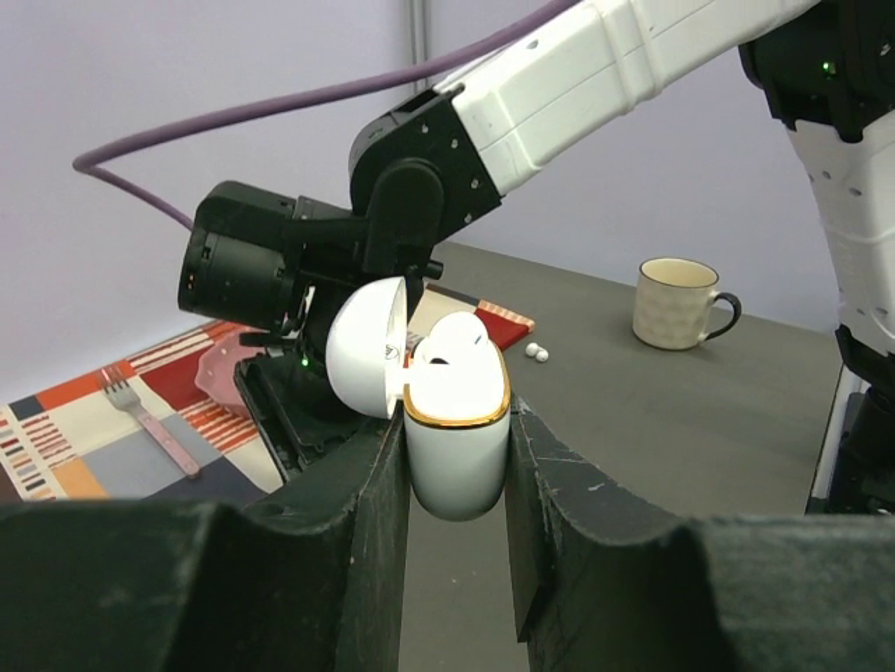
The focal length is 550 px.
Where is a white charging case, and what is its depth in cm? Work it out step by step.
Location: (455, 399)
Endpoints: (358, 291), (503, 480)
Apparent span = sqrt((503 - 358)**2 + (480 - 291)**2) = 238 px
Real span ~ 5.0 cm
Distance = focal length * real span / apparent span = 550 * 5.0 / 238 = 11.6 cm
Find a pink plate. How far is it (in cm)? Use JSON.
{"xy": [218, 363], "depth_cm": 62.1}
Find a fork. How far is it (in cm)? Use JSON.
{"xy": [119, 392], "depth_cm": 58.6}
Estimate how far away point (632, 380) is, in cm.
60.2
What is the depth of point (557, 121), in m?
0.26
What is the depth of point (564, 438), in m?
0.52
